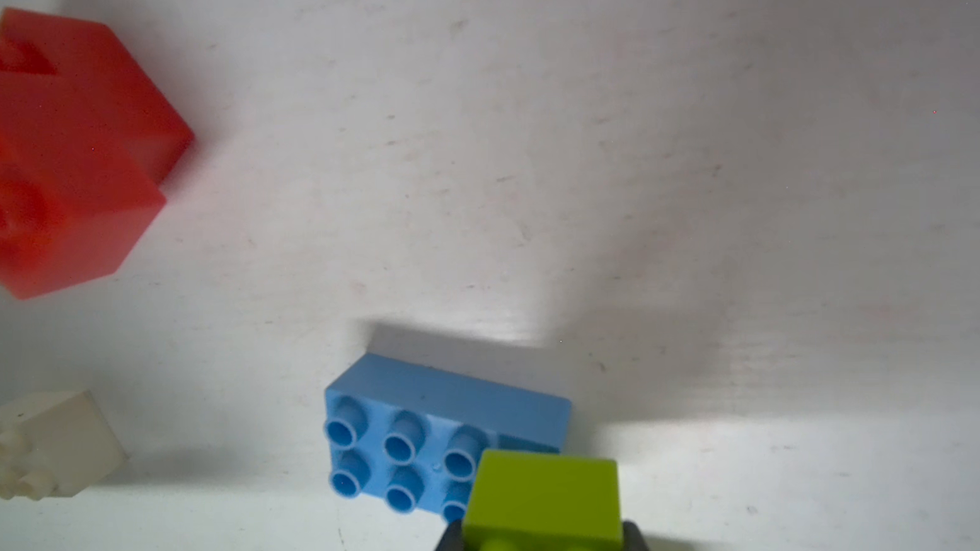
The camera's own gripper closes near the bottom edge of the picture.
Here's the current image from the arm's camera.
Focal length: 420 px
<question>Relative to the gripper, is the red studded plastic brick at (59, 135) on the left? Answer yes or no.</question>
<answer>yes</answer>
<question>Relative to the gripper, is the blue brick at (412, 419) on the left? Answer yes or no.</question>
<answer>yes</answer>
<question>Distance of the green brick at (542, 516) from the gripper fingertips? In mm, please. Roughly is fine. Spell it out.</question>
<answer>nineteen millimetres</answer>
<question>After going 38 millimetres forward, am I still short of the blue brick at (412, 419)? Answer yes or no.</question>
<answer>no</answer>
<question>Along the approach direction, how far is the red studded plastic brick at (59, 135) past the fingertips? In mm, please. Roughly is fine. Spell it out.</question>
<answer>twenty-seven millimetres</answer>
<question>In the gripper frame, where vertically is the red studded plastic brick at (59, 135) compared with the gripper's line of pointing? In mm, please. Roughly is fine. Spell it out.</question>
<answer>up: seventy-eight millimetres</answer>
<question>To point my fingers straight at the blue brick at (412, 419), up or down in my image?</question>
<answer>up</answer>
